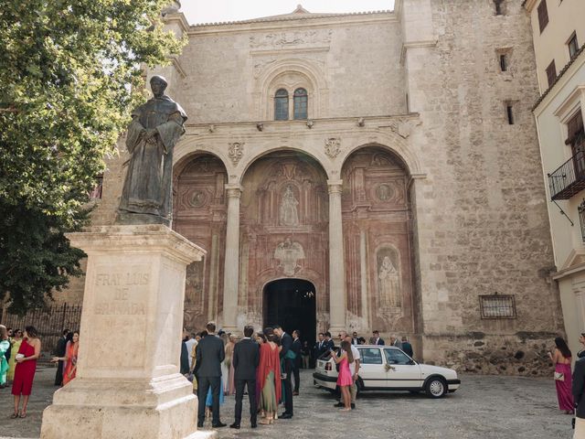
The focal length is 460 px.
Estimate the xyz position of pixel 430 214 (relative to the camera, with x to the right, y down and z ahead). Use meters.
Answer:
(5.18, -0.19, 17.34)

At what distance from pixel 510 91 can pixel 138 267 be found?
1811 cm

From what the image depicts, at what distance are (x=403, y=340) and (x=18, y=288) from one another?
12.0 metres

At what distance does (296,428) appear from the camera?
775 centimetres

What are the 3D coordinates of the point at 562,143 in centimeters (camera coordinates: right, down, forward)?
(915, -259, 1562)

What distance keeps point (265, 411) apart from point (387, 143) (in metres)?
12.6

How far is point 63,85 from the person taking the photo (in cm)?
1037

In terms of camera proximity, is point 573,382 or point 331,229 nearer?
point 573,382

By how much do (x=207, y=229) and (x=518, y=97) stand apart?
13764 mm

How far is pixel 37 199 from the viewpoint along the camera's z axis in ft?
37.6

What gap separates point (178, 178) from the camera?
2020cm

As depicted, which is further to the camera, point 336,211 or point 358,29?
point 358,29

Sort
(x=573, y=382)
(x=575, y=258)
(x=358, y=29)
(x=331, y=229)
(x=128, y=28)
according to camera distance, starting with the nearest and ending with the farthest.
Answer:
(x=573, y=382) → (x=128, y=28) → (x=575, y=258) → (x=331, y=229) → (x=358, y=29)

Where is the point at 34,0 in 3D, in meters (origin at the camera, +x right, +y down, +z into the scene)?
(-5.11, -4.33, 9.12)

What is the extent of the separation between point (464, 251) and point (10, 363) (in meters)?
14.9

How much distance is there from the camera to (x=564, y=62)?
16125mm

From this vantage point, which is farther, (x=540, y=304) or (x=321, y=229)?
(x=321, y=229)

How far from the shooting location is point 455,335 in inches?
637

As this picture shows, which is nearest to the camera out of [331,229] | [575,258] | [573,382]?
[573,382]

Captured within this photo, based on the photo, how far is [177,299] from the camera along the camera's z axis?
16.9 feet

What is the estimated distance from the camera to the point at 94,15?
36.6 ft

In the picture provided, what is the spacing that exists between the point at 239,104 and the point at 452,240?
1153 centimetres

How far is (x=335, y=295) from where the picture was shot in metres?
16.9
